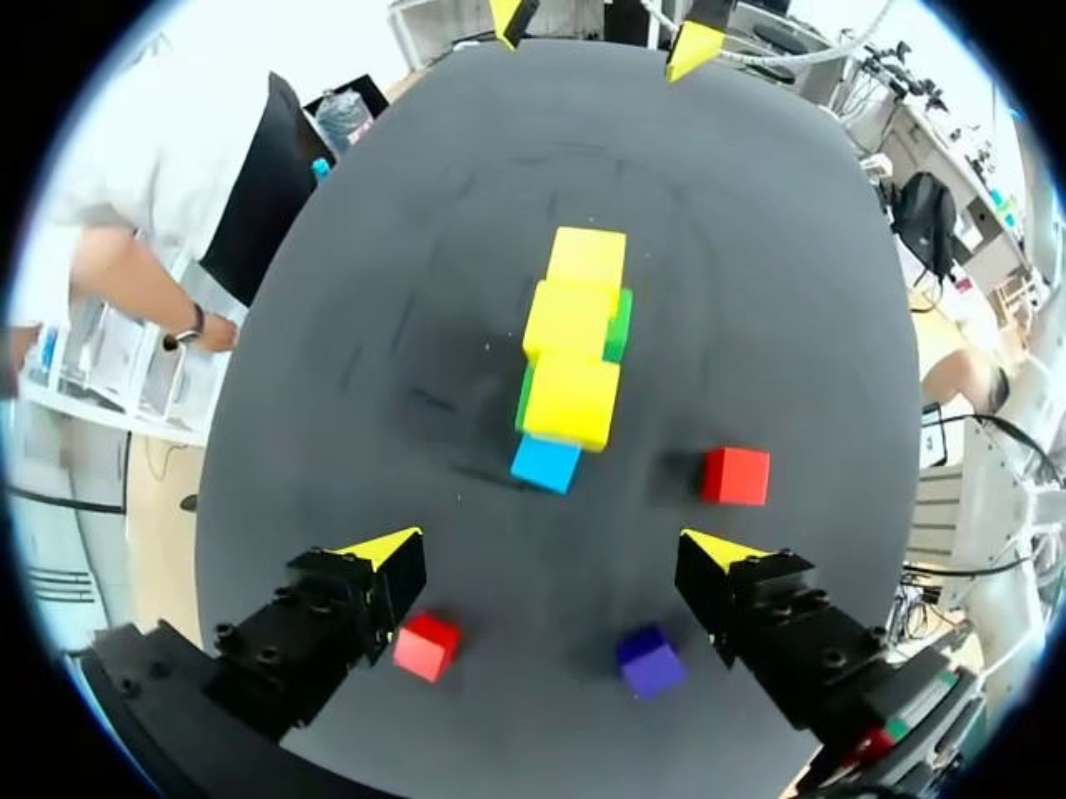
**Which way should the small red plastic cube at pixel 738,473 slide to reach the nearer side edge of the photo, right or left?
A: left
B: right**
B

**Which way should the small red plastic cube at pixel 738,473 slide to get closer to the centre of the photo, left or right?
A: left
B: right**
A

